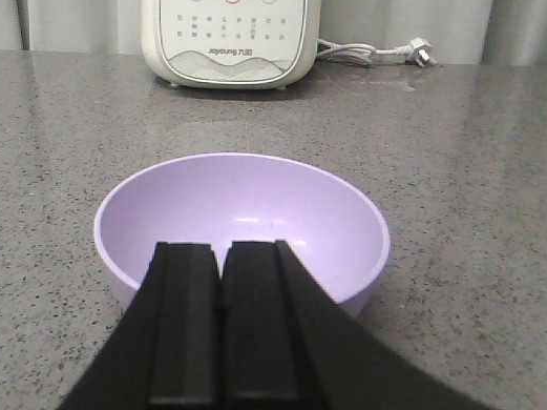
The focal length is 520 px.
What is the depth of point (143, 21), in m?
0.576
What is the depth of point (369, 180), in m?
0.408
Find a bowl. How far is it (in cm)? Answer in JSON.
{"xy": [218, 199], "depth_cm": 29.7}
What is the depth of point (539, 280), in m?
0.301
